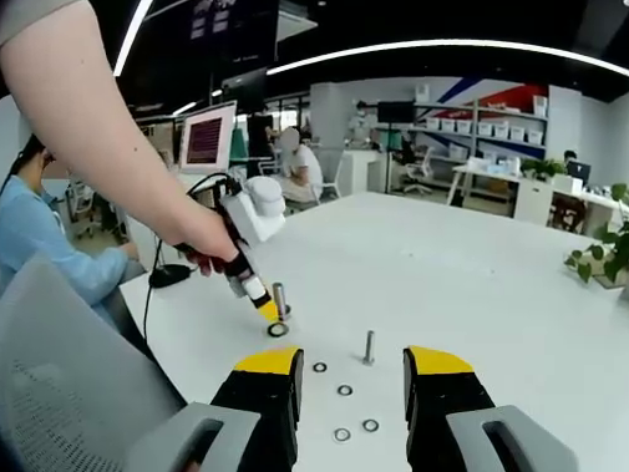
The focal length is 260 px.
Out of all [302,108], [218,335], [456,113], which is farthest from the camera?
[302,108]

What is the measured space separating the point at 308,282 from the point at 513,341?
1.373ft

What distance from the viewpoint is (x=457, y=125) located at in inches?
173.62

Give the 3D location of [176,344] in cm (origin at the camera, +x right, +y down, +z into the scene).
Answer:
(-23.3, 17.7, 36.6)

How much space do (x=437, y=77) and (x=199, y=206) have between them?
6.069 m

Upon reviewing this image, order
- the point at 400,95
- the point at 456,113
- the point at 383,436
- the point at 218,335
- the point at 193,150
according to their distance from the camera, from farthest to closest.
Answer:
the point at 400,95, the point at 456,113, the point at 193,150, the point at 218,335, the point at 383,436

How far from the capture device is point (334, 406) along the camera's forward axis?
27.2 centimetres

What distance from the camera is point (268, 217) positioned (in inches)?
12.08

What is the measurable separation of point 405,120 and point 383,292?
12.985 ft

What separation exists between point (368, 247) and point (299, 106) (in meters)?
6.429

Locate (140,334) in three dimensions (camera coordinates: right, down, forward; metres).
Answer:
(-0.335, 0.183, 0.392)

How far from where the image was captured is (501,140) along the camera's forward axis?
3.834 meters

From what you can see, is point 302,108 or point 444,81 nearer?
point 444,81

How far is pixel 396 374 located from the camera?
311mm

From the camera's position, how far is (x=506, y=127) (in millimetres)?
3695

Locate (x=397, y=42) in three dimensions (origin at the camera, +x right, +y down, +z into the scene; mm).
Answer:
(1277, -3215, 3340)

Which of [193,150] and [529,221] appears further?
[529,221]

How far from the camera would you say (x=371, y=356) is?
333 mm

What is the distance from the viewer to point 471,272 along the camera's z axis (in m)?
0.543

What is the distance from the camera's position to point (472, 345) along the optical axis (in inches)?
13.15

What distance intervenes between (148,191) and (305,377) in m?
0.291

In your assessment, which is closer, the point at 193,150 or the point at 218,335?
the point at 218,335

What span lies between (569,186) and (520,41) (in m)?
2.556
